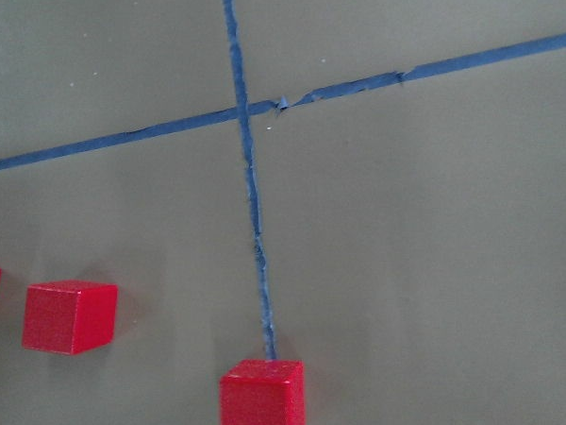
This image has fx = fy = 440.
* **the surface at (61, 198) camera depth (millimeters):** 401
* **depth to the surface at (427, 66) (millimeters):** 329
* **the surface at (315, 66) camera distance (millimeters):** 350
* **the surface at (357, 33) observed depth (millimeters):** 344
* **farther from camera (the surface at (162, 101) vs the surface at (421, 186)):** surface at (162, 101)
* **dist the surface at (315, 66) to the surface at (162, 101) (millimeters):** 137
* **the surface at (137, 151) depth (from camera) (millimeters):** 385
